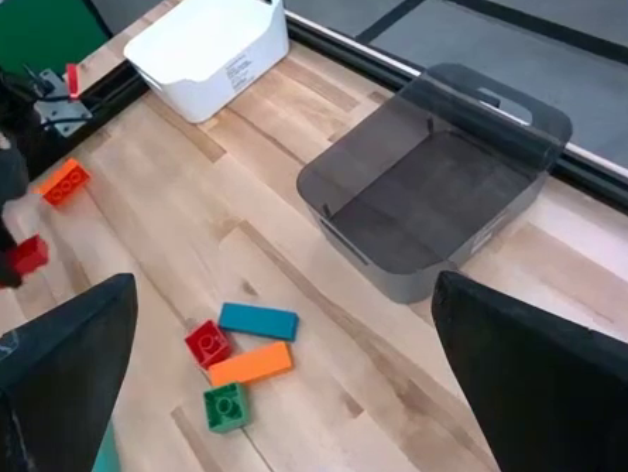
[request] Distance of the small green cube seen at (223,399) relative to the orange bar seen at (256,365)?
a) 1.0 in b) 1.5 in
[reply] b) 1.5 in
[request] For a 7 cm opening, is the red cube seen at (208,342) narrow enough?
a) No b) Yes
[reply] b) Yes
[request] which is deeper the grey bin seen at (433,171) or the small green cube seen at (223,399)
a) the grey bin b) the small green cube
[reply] a) the grey bin
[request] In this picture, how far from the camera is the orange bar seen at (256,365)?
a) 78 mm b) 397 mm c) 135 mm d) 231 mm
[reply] b) 397 mm
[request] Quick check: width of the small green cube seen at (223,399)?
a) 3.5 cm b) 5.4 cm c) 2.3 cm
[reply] a) 3.5 cm
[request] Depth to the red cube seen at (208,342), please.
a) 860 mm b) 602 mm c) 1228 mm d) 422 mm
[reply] d) 422 mm
